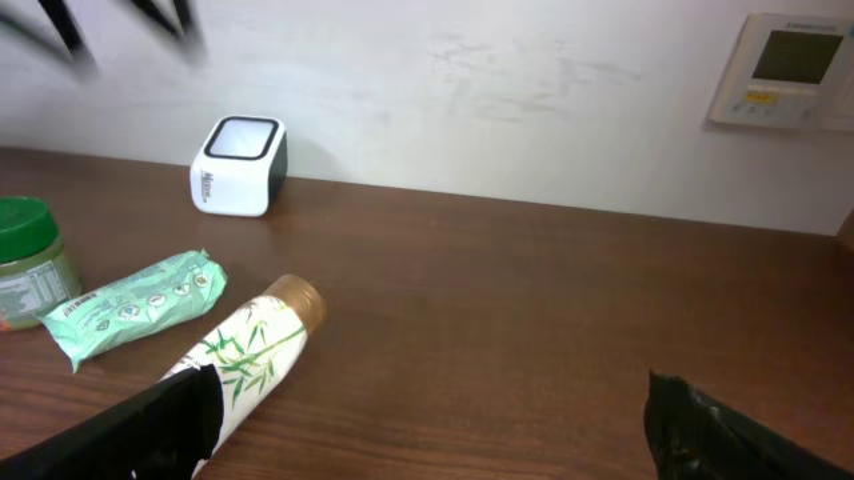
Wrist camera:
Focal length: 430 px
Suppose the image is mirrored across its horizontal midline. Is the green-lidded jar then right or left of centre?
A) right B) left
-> B
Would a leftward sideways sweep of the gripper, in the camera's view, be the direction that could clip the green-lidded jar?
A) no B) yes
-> B
